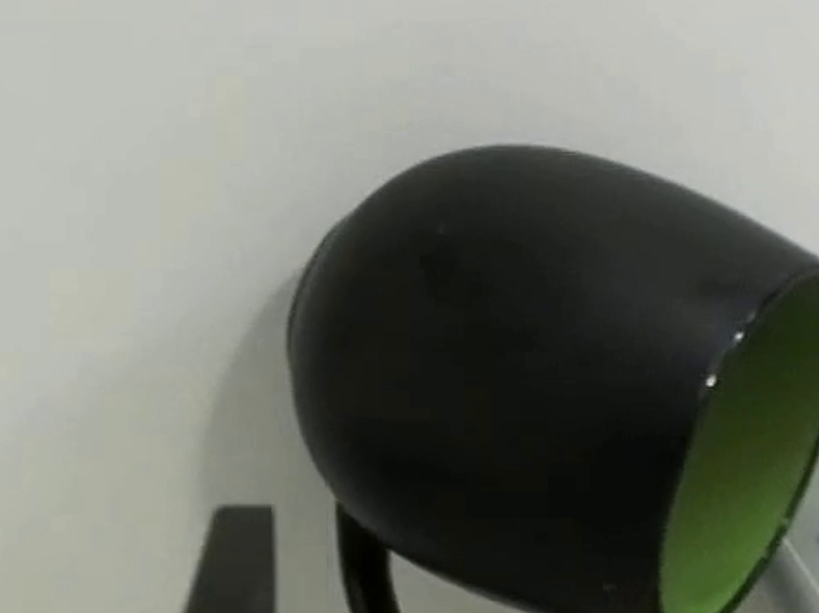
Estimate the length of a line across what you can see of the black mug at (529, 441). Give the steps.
True size ≈ 11.8 cm
Opposite edges: (289, 332), (772, 552)
Size in pixels = sqrt((772 - 289)^2 + (552 - 332)^2) = 531 px
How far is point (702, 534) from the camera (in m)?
0.265
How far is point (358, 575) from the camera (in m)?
0.316
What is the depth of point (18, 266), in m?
0.338
